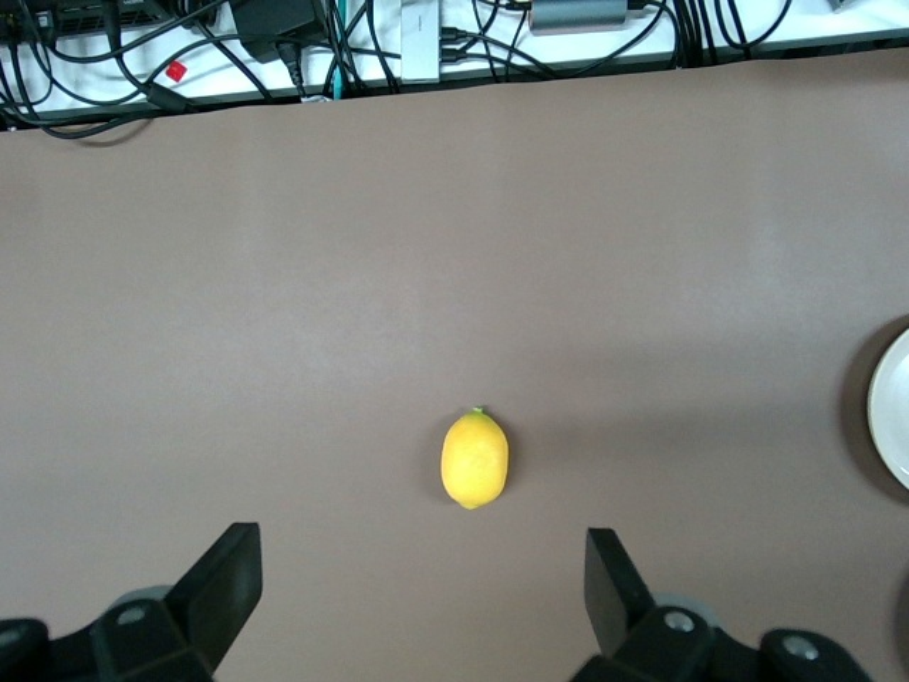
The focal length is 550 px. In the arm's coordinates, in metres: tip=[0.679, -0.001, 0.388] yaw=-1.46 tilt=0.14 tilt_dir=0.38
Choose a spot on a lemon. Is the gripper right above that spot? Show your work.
Lemon: pixel (475, 448)
Where the gripper would land: (462, 431)
Error right in the picture ≈ 0.011 m
Error up in the picture ≈ -0.014 m
Picture right, in the arm's axes = (cos(yaw), sin(yaw)) = (cos(-1.46), sin(-1.46)) = (0.111, -0.994)
Picture up, in the arm's axes = (-sin(yaw), cos(yaw)) = (0.994, 0.111)
Move = error right × picture right + error up × picture up = 0.011 × (0.111, -0.994) + (-0.014) × (0.994, 0.111) = (-0.013, -0.012) m
New position = tip + move = (0.679, -0.001) + (-0.013, -0.012) = (0.666, -0.013) m
Distance to move = √((-0.013)² + (-0.012)²) = 0.018 m
Lined up (within 0.02 m)? 0.018 < 0.02, so yes
